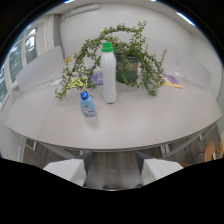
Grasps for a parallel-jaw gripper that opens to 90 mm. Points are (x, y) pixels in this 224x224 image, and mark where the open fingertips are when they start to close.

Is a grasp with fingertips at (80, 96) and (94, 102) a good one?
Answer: Yes

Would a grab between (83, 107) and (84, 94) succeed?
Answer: Yes

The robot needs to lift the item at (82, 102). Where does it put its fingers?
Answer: [[78, 101], [93, 98]]

